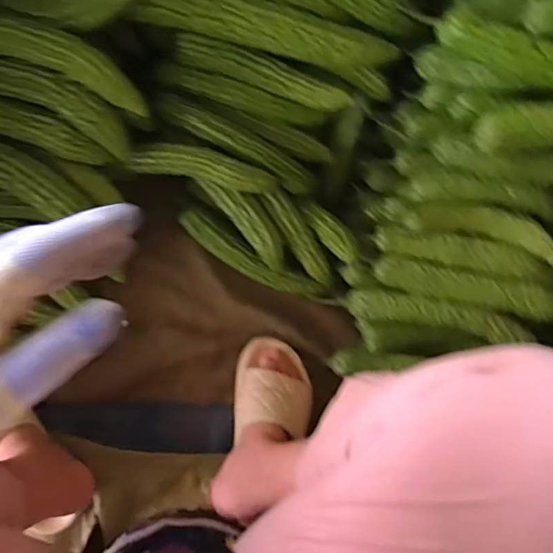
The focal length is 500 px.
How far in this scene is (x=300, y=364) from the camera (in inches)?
27.85

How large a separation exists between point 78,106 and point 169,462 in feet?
1.568

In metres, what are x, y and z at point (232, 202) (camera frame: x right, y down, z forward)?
(-0.062, -0.099, 0.666)

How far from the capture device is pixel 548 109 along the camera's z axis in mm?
573

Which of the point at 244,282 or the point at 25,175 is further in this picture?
the point at 244,282

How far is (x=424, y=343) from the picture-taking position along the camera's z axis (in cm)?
68.8

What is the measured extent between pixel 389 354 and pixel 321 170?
0.900 feet

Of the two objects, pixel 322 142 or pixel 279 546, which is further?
pixel 322 142

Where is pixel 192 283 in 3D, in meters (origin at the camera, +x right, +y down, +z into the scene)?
(-0.122, 0.010, 0.701)

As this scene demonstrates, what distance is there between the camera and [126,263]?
0.684 metres

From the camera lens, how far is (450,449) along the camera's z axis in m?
0.373

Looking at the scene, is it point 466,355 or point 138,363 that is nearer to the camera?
point 466,355

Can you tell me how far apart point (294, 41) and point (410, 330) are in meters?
0.395

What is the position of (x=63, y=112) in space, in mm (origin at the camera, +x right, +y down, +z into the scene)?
(-247, -189, 551)

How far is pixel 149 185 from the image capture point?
26.90 inches

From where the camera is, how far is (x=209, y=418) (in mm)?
694

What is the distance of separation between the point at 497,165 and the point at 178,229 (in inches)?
16.46

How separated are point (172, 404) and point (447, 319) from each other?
0.391 meters

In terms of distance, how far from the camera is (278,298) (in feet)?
2.368

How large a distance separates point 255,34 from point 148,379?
466 mm

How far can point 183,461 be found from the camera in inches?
26.93

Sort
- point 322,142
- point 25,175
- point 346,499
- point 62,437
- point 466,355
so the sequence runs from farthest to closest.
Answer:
1. point 322,142
2. point 62,437
3. point 25,175
4. point 466,355
5. point 346,499

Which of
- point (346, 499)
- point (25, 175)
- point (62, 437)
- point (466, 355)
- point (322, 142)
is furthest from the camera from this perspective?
point (322, 142)
